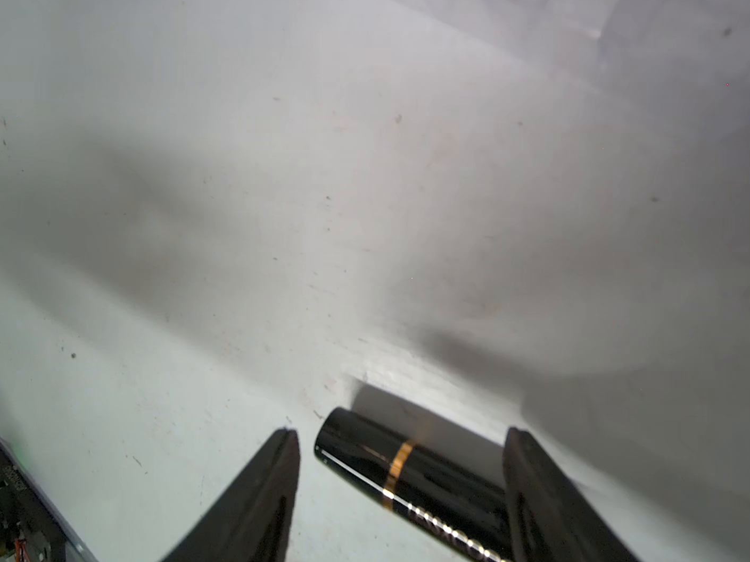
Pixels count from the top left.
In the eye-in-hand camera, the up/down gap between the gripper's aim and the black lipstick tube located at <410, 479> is 18 mm down.
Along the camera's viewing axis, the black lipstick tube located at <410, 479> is 107 mm out.
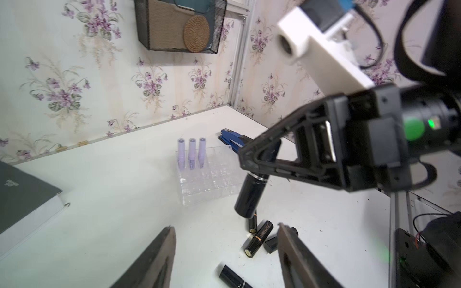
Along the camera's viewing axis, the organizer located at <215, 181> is 430 mm out.
